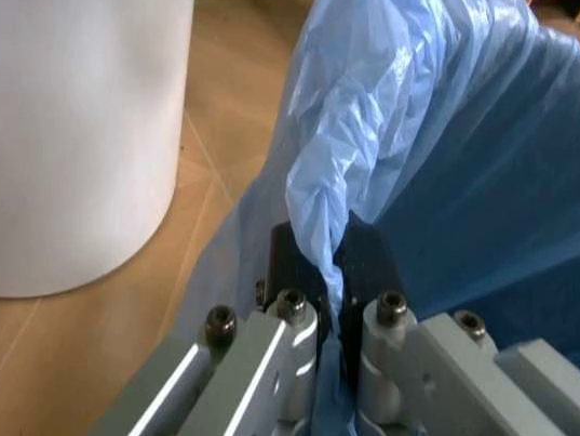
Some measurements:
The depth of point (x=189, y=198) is 557 mm.
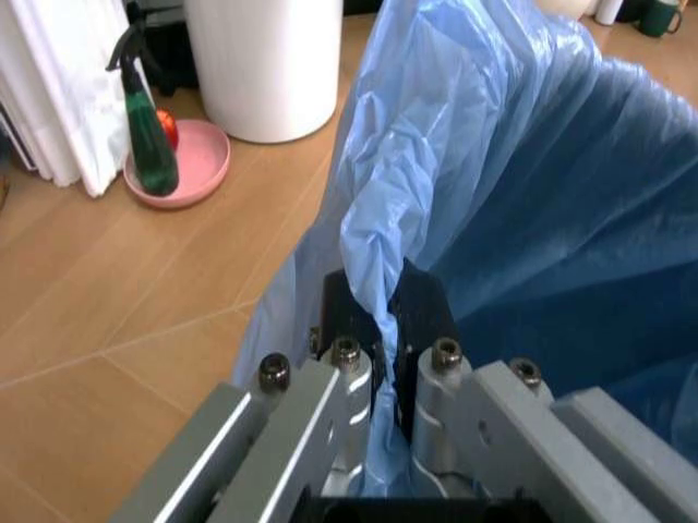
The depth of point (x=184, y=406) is 512 mm.
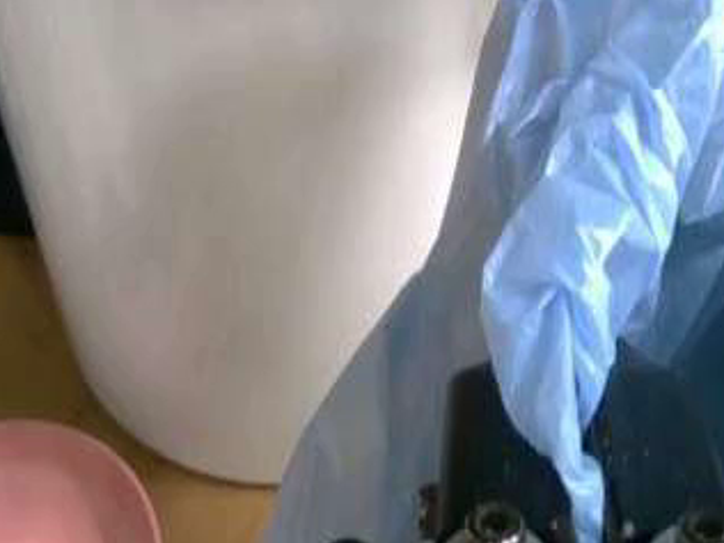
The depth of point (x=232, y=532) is 524 mm.
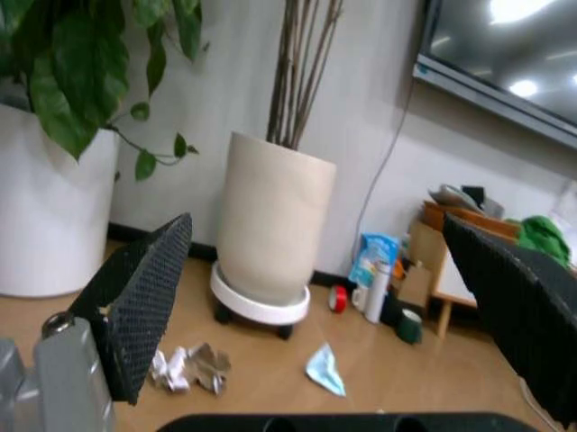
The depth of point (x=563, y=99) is 1550 mm.
